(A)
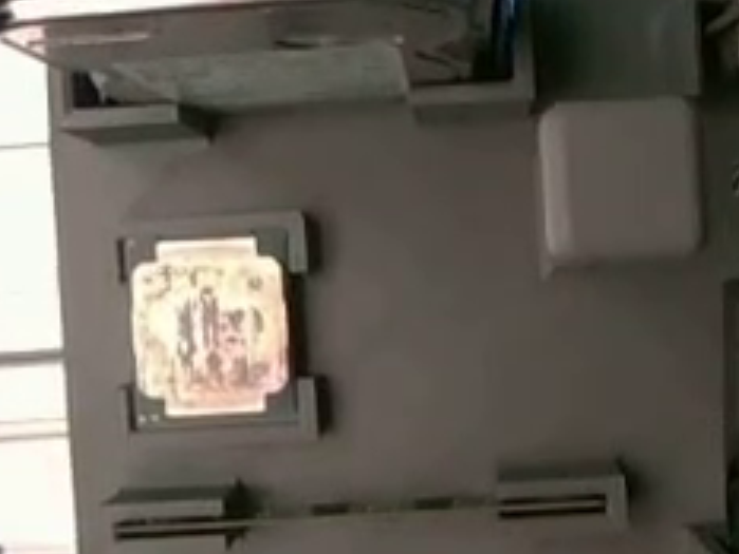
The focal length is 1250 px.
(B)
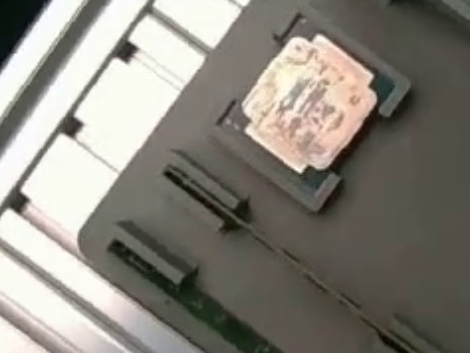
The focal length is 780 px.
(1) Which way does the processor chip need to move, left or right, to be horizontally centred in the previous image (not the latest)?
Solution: right
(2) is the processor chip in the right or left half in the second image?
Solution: right
